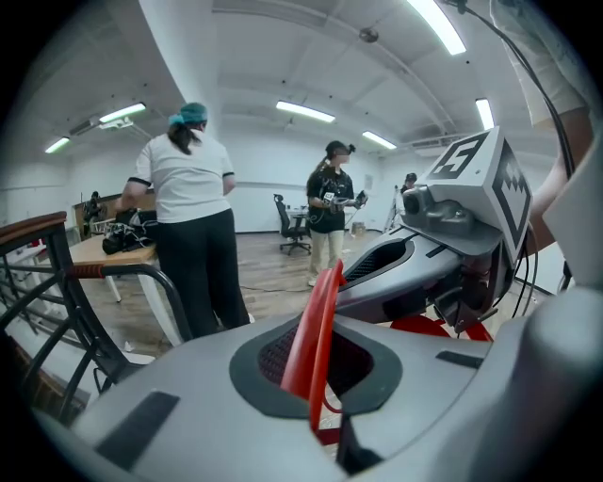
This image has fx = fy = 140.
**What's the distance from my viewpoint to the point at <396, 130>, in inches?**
131.9

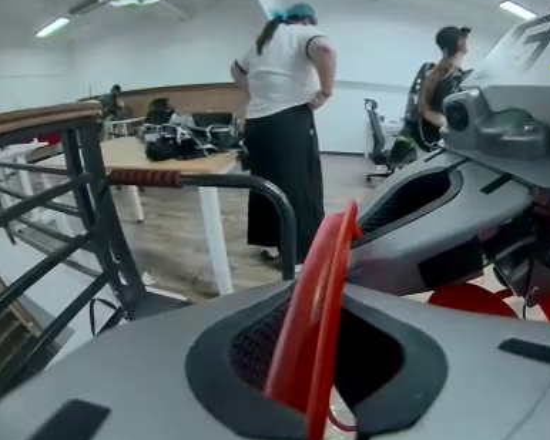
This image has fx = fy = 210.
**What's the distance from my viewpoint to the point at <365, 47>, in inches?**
118.9

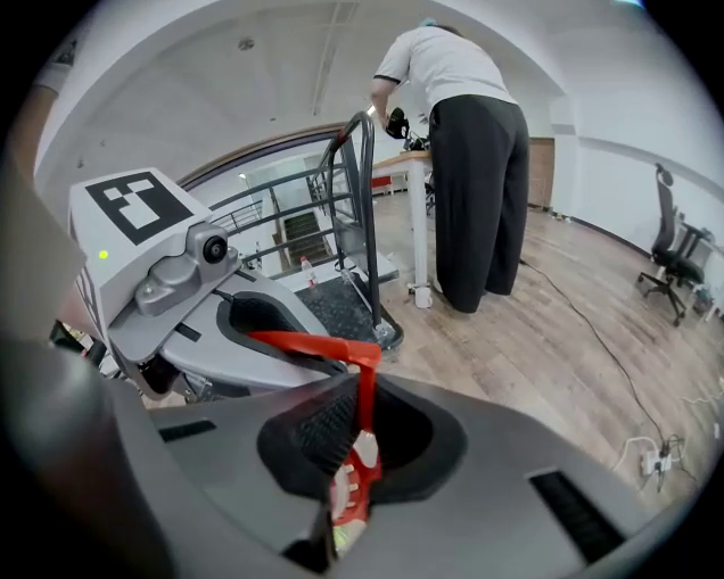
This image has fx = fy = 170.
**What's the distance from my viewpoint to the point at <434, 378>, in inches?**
24.0

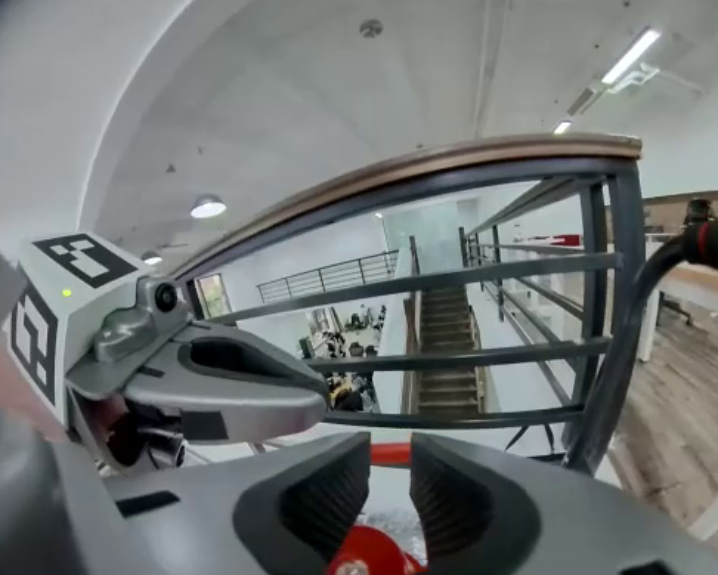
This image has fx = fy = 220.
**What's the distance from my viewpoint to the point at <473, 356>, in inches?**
16.5

